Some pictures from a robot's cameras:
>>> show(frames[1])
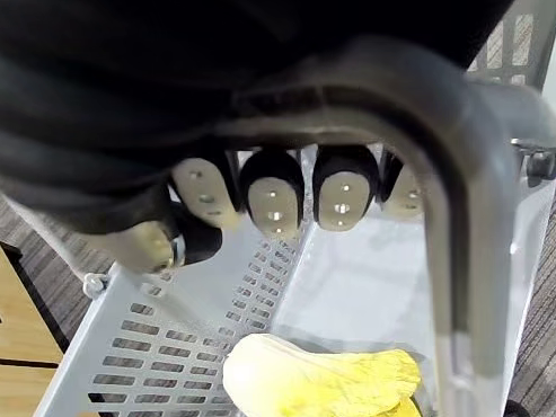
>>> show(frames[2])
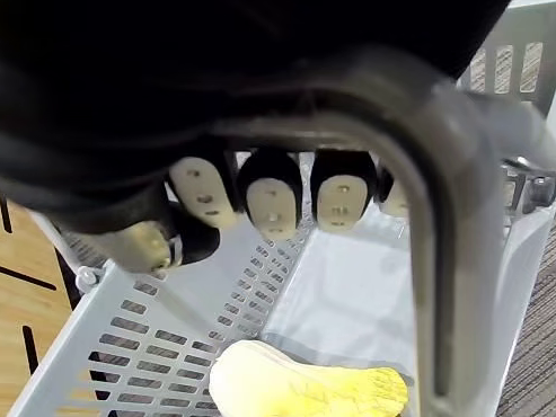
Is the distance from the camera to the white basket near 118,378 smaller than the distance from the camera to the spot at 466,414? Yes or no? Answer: No.
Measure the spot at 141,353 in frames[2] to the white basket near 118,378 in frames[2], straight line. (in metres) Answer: 0.024 metres.
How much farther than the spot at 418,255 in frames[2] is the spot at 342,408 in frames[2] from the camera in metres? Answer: 0.214 metres.
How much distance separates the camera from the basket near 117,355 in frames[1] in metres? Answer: 0.239 metres.
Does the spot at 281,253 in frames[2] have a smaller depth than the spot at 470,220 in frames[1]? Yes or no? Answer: No.
